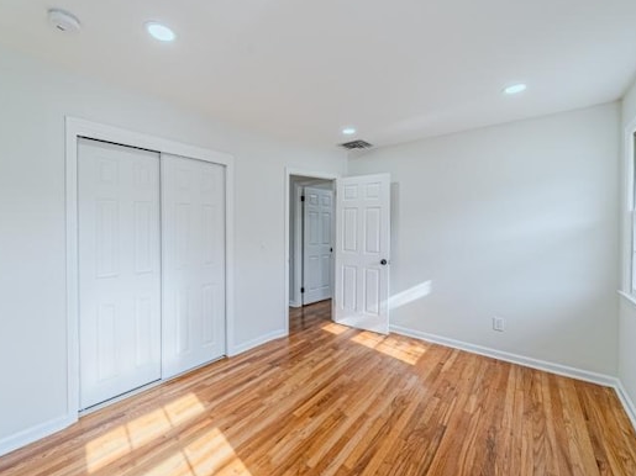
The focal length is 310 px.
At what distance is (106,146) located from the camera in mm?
2275

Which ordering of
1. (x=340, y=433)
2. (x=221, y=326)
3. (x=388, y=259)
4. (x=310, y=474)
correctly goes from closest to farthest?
(x=310, y=474), (x=340, y=433), (x=221, y=326), (x=388, y=259)

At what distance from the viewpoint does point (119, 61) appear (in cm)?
194

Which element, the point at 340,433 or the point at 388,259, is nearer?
the point at 340,433

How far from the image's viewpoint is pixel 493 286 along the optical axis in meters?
3.20

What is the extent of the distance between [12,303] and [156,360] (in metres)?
1.10

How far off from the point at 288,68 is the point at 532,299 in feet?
9.71

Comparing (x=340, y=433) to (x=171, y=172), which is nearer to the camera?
(x=340, y=433)

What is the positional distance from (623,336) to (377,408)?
2047 mm

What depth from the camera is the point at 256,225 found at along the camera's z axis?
3403mm

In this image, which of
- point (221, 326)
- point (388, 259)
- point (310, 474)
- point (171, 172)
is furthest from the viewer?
point (388, 259)

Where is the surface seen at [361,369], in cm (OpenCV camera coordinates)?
(41, 122, 296)

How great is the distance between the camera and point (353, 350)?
338 cm

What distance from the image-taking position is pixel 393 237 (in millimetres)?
3886

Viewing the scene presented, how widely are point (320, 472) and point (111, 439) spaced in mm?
1317

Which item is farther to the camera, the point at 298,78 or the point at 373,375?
the point at 373,375

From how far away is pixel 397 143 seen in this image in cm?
382

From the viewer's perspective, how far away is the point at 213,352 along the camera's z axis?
3089 millimetres

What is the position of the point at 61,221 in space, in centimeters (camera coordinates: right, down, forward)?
(-167, -11, 204)

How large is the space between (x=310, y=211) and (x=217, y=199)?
2.33 meters

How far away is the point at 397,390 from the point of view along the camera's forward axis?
2.60 meters

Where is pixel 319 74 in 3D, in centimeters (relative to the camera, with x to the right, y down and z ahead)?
(1, -112, 210)

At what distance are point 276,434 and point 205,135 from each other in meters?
2.48
